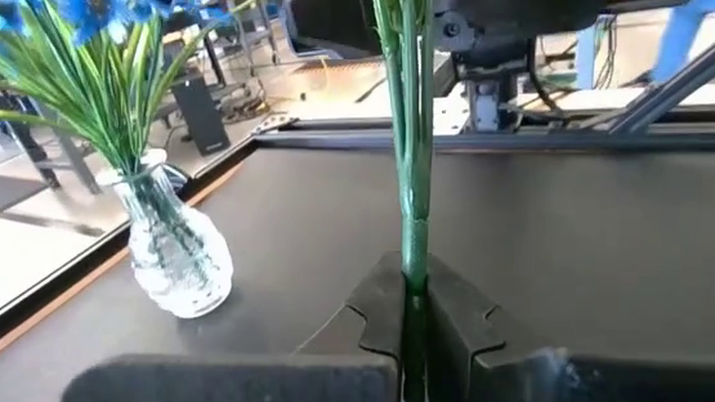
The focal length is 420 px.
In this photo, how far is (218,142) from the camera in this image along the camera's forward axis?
3.602 metres

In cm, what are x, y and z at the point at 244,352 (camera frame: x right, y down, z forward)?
(-8.4, 11.2, 31.0)

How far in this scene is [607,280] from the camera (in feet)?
0.947

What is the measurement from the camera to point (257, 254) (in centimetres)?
41.7

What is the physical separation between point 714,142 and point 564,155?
13.3 cm

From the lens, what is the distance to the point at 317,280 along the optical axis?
36.1 cm

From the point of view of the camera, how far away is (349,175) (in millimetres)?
518

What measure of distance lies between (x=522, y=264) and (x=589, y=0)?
217mm

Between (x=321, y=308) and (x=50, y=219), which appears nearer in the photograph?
(x=321, y=308)

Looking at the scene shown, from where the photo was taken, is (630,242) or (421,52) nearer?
(421,52)

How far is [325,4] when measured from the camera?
0.149 meters

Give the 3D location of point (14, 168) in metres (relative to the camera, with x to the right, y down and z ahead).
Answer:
(-3.325, -0.319, 4.136)

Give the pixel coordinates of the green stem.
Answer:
[414,300]

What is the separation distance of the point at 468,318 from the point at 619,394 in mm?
35

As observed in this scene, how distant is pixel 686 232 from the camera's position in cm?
30.9

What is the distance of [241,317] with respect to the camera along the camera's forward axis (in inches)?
13.50

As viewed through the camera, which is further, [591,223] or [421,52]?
[591,223]

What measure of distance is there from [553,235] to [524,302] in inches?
3.17
